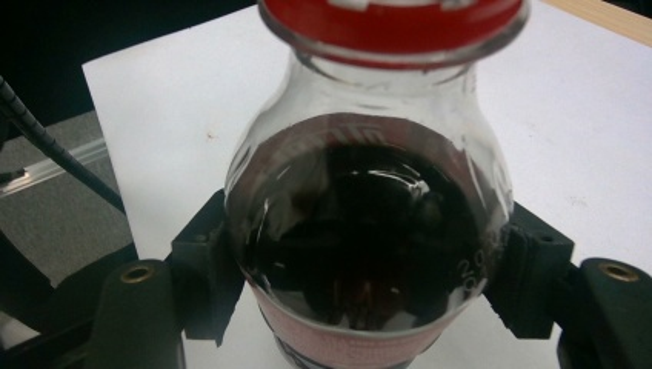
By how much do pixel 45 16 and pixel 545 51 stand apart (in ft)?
3.02

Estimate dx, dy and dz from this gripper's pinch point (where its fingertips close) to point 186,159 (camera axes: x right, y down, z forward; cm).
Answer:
(-12.7, -2.8, 17.3)

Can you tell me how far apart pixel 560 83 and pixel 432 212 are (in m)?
0.32

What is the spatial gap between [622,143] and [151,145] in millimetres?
389

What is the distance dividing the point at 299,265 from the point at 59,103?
43.34 inches

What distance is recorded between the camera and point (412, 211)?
68 mm

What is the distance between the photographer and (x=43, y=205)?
113.3 centimetres

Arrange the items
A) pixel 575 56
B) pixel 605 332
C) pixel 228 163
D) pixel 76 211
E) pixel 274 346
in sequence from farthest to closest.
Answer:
pixel 76 211 > pixel 575 56 > pixel 228 163 > pixel 274 346 > pixel 605 332

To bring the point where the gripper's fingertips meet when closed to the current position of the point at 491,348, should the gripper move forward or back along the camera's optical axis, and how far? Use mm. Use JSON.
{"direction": "forward", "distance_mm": 70}

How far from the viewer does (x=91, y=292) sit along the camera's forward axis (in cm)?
31.4

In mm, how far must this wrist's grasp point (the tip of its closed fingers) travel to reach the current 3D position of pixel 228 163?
190

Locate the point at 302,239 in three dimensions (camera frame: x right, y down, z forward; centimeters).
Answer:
(-0.5, 1.1, 6.9)

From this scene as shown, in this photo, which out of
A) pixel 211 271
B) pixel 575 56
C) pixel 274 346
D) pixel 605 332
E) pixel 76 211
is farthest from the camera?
pixel 76 211

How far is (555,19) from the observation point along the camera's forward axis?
36.7 cm

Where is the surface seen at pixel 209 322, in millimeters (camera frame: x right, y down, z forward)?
(-27, 32, 77)

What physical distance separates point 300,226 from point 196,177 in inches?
8.92

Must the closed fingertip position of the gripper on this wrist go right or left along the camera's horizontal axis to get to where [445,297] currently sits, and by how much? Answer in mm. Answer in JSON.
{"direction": "right", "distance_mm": 17}

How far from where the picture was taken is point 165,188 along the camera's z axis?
0.27 metres

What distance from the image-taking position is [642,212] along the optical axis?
0.22 metres

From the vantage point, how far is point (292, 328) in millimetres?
80

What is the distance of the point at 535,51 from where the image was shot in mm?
335

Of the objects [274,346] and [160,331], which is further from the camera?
[274,346]

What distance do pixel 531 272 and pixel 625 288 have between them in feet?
0.05

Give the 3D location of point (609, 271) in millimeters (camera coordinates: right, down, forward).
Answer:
(57, 18, 67)

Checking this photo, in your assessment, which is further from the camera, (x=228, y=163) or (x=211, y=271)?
(x=228, y=163)

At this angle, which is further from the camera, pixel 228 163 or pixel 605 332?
pixel 228 163

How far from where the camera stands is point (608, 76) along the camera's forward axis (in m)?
0.31
